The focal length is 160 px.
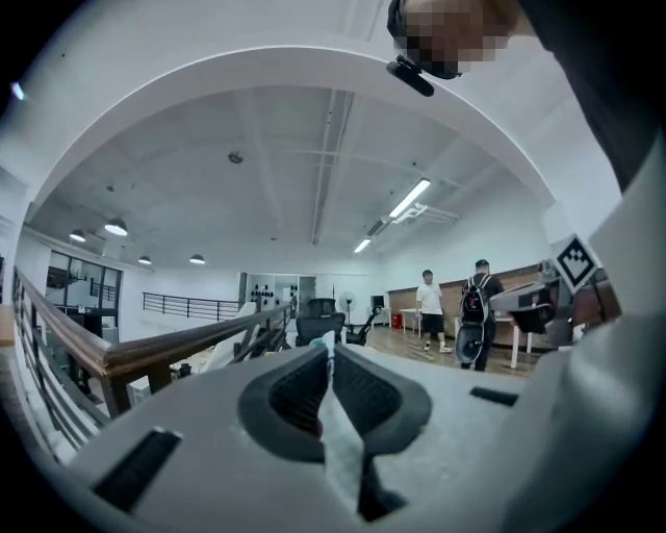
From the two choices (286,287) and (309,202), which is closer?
(309,202)

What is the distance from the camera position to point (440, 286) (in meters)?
3.514

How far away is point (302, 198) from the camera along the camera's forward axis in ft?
11.302

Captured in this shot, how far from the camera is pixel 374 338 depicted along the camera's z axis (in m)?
4.073

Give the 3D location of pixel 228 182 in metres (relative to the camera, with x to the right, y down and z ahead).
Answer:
(-2.079, -1.698, 2.614)

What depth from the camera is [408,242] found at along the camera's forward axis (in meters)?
4.725

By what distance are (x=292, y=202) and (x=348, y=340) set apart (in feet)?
10.666

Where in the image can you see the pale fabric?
(340, 447)

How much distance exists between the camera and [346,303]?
5523 millimetres

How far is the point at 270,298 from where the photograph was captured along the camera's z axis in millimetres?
5831

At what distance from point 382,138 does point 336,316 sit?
8.430 feet

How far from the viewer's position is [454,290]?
10.153 ft

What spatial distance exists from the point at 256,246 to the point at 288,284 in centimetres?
188.9

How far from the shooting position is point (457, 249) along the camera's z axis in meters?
2.985

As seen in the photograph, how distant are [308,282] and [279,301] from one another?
1.422 meters

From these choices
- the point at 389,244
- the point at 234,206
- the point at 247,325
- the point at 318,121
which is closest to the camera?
the point at 247,325

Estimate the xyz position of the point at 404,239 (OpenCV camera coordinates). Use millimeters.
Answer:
(2448, -884, 4911)

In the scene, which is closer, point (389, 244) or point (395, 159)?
point (395, 159)
